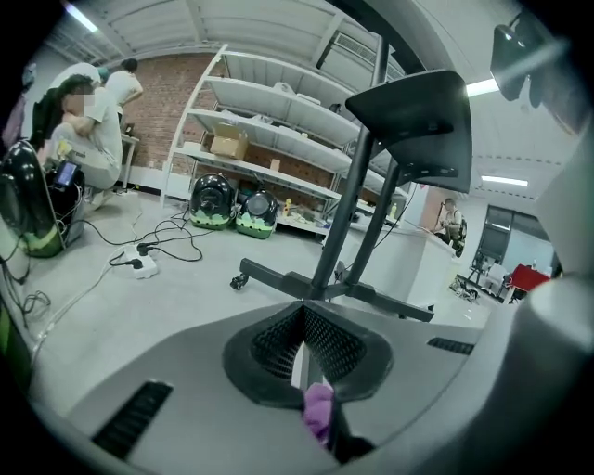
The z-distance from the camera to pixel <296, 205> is 204 centimetres.
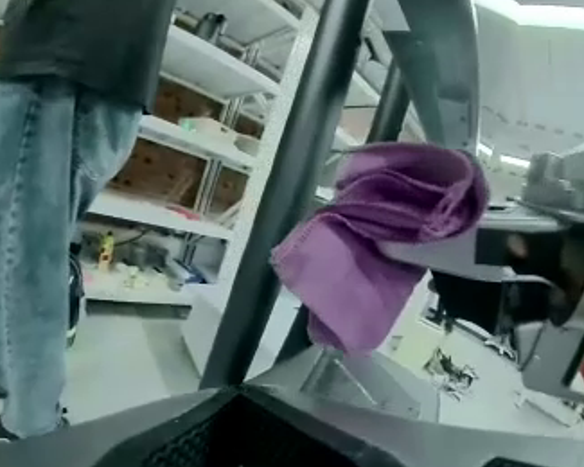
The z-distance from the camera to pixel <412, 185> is 15 centimetres.
